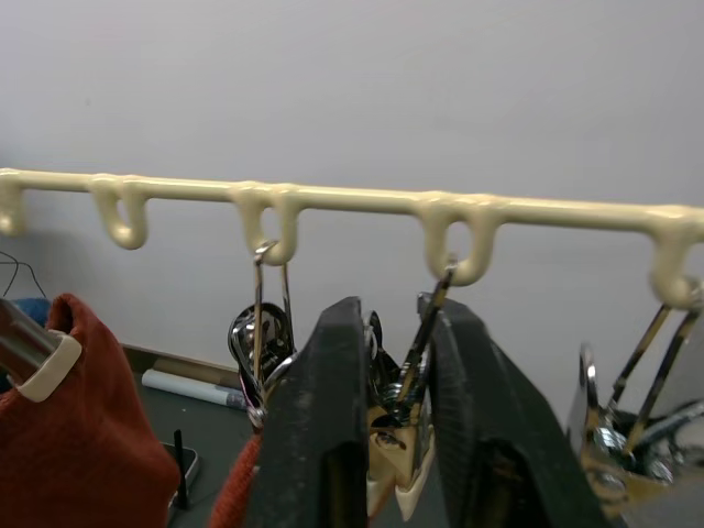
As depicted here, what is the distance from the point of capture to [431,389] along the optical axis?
96 mm

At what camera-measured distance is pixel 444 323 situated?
0.084m

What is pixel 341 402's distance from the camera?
0.064m

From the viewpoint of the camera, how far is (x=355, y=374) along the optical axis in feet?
0.226

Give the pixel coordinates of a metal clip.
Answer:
(409, 380)

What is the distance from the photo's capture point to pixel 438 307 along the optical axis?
95 mm

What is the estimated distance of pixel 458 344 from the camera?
7.7 cm

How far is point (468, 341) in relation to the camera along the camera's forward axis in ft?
0.259
